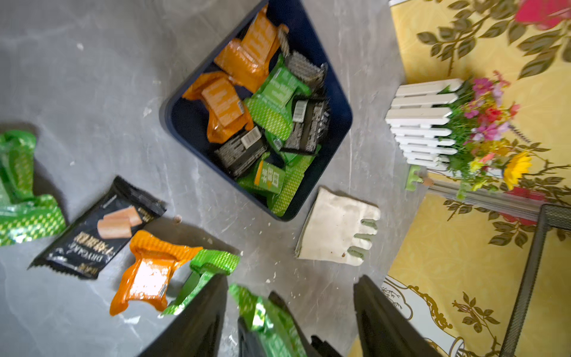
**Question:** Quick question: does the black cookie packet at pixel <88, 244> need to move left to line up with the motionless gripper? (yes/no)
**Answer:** No

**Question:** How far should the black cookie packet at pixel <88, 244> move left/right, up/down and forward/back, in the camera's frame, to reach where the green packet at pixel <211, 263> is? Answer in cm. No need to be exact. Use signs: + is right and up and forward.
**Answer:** (+8, -5, +8)

